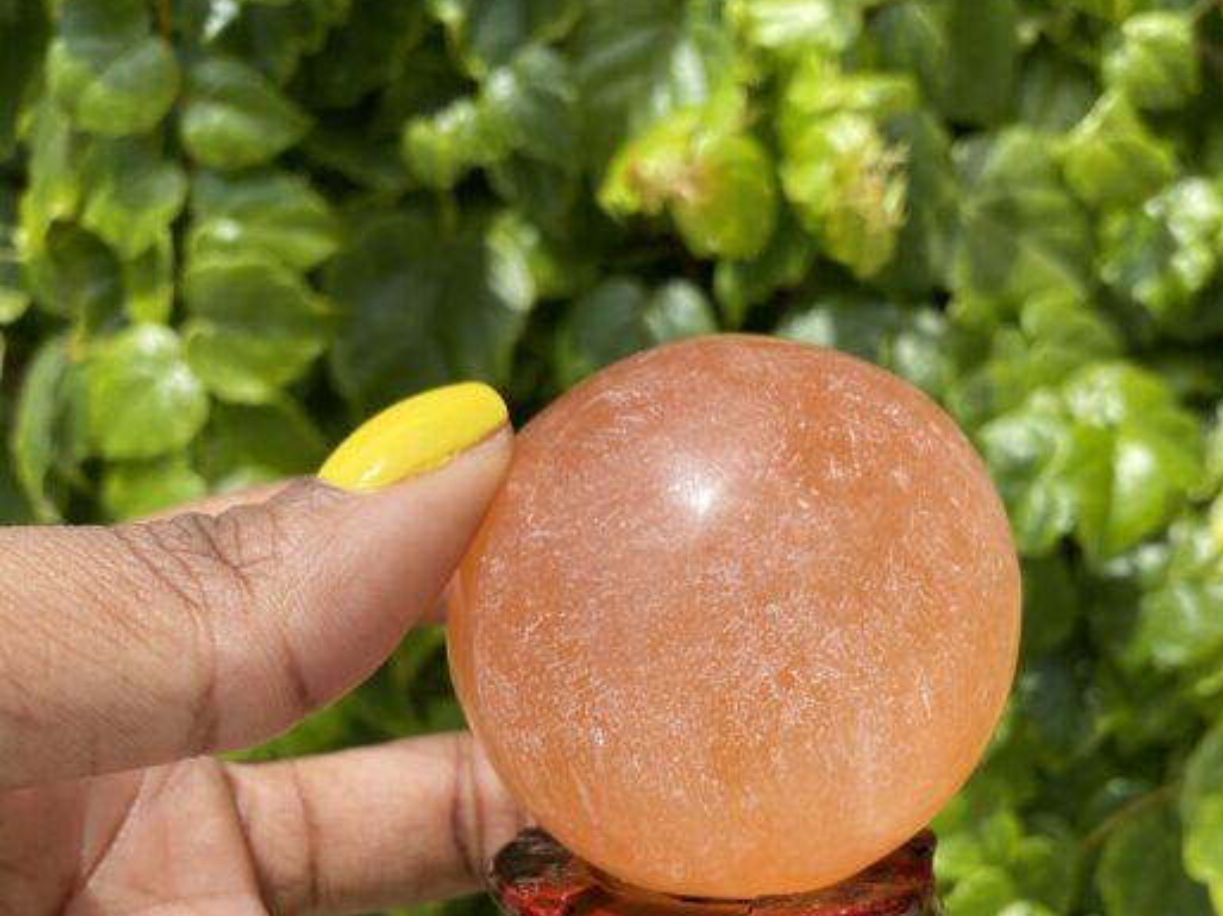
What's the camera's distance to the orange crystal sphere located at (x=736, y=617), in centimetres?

26.0 centimetres.

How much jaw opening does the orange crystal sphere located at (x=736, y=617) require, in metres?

0.057 metres.

